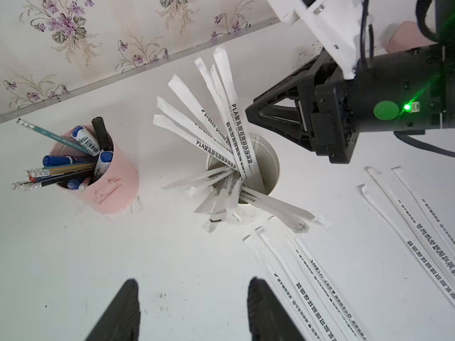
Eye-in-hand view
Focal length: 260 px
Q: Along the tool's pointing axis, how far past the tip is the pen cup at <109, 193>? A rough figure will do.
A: 237 millimeters
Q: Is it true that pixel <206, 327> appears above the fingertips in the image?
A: No
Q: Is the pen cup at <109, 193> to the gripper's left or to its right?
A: Left
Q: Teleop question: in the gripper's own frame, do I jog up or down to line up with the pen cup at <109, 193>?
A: Down
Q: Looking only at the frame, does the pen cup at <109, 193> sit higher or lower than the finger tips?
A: Higher
